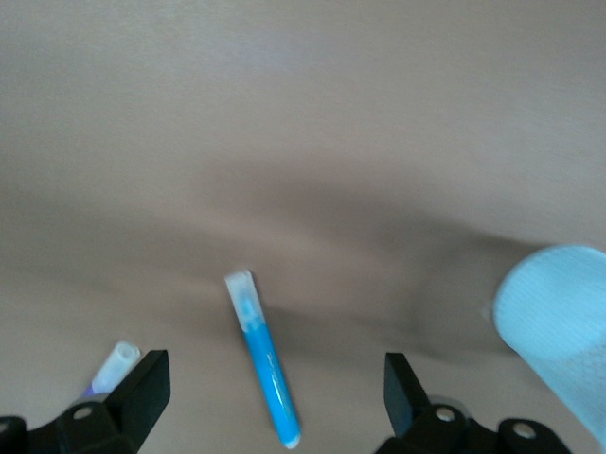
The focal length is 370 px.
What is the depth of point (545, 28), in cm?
18.7
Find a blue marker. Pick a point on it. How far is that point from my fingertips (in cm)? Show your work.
Where the fingertips would meet: at (281, 361), depth ≈ 16.4 cm
Blue marker: at (265, 368), depth ≈ 23.6 cm
Forward = object depth - fingertip depth = 23.6 - 16.4 = 7.2 cm
Right of the fingertips ≈ -1.5 cm
Down from the fingertips ≈ 3.1 cm
Straight-line distance = √(forward² + right² + down²) = √(7.2² + (-1.5)² + 3.1²) = 8.0 cm
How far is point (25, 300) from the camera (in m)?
0.230
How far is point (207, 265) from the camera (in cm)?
22.4
